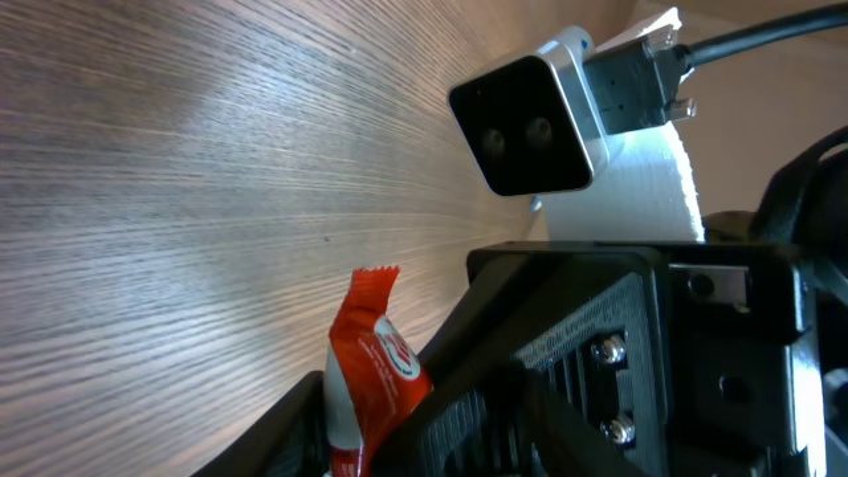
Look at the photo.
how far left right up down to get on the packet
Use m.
left 0.01, then up 0.01
